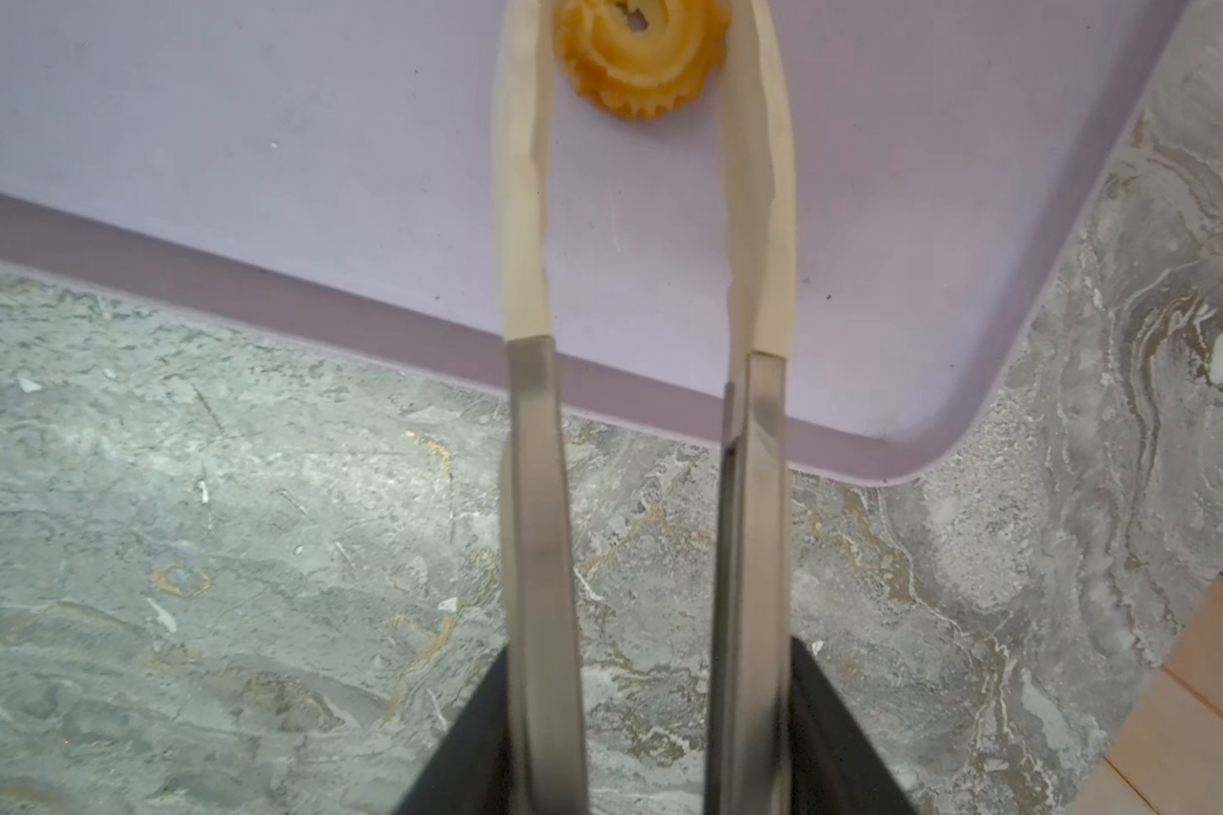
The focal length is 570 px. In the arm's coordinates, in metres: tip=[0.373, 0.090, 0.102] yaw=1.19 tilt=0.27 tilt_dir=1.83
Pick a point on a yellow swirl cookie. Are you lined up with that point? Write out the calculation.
Yellow swirl cookie: at (642, 17)
Going straight down, the gripper lands at: (687, 677)
Gap right in the picture ≈ 0.007 m, ignoring height (the point only appears left of the landing spot because of the viewpoint)
Gap up in the picture ≈ 0.106 m
Picture right, in the arm's axes = (cos(yaw), sin(yaw)) = (cos(1.19), sin(1.19)) = (0.372, 0.928)
Picture up, in the arm's axes = (-sin(yaw), cos(yaw)) = (-0.928, 0.372)
Move = gap right · picture right + gap up · picture up = 0.007 · (0.372, 0.928) + 0.106 · (-0.928, 0.372) = (-0.096, 0.046) m
Goal = tip + move = (0.373, 0.090) + (-0.096, 0.046) = (0.277, 0.136) m
Distance to move = √((-0.096)² + 0.046²) = 0.106 m
Lined up (within 0.02 m)? 0.106 ≥ 0.02, so no
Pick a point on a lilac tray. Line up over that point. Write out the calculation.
Lilac tray: at (189, 38)
Going straight down, the gripper lands at: (687, 677)
Gap right in the picture ≈ -0.092 m
Gap up in the picture ≈ 0.100 m
Picture right, in the arm's axes = (cos(yaw), sin(yaw)) = (cos(1.19), sin(1.19)) = (0.372, 0.928)
Picture up, in the arm's axes = (-sin(yaw), cos(yaw)) = (-0.928, 0.372)
Move = gap right · picture right + gap up · picture up = -0.092 · (0.372, 0.928) + 0.100 · (-0.928, 0.372) = (-0.127, -0.048) m
Goal = tip + move = (0.373, 0.090) + (-0.127, -0.048) = (0.246, 0.042) m
Distance to move = √((-0.127)² + (-0.048)²) = 0.136 m
Lined up to begin with (within 0.02 m)? 0.136 ≥ 0.02, so no
